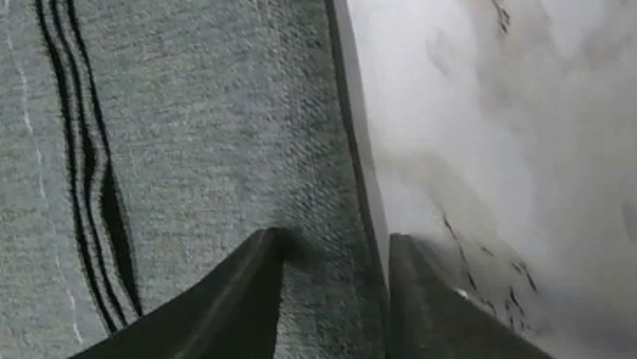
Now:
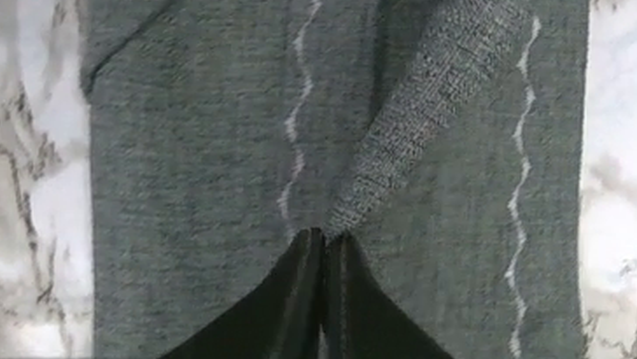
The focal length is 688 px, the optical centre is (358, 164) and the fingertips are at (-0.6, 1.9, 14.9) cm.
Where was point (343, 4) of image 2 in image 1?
out of view
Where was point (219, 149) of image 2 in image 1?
[3, 147]
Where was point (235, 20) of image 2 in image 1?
out of view
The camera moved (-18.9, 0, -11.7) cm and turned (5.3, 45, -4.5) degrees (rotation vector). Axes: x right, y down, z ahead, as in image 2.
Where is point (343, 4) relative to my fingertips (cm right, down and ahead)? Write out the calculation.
Match in image 1: out of view, so can't triangulate
Depth ≈ 18.7 cm
Right of the camera = (x - centre x) · depth / focal length = (343 - 358) · 18.7 / 688 = -0.4 cm
Down from the camera = (y - centre y) · depth / focal length = (4 - 164) · 18.7 / 688 = -4.3 cm
From the fingertips = (right, down, depth) - fingertips = (-0.4, -4.3, 18.7) - (-0.6, 1.9, 14.9) = (0.2, -6.2, 3.8) cm
Between the fingers? no
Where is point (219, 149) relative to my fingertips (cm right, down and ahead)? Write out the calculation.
Match in image 1: (3, 147)
Lens distortion: small
With the camera's turn undone = (3, 147) rotated by (-5.3, -45, 4.5) degrees = (-1785, 114)
Shift in x = -1785 - 219 = -2004 px
Pixels from centre = -1785 - 358 = -2143 px
Depth = (focal length · move right - pixels from centre · move ahead) / shift = (688 · (-18.9) - (-2143) · (-11.7)) / (-2004) = (-13003.2 - 25073.1) / (-2004) = -38076.3 / (-2004) = 19.0 cm
Right of the camera = (x - centre x) · depth / focal length = (219 - 358) · 19.0 / 688 = -3.8 cm
Down from the camera = (y - centre y) · depth / focal length = (149 - 164) · 19.0 / 688 = -0.4 cm
From the fingertips = (right, down, depth) - fingertips = (-3.8, -0.4, 19.0) - (-0.6, 1.9, 14.9) = (-3.2, -2.3, 4.1) cm
Between the fingers? no
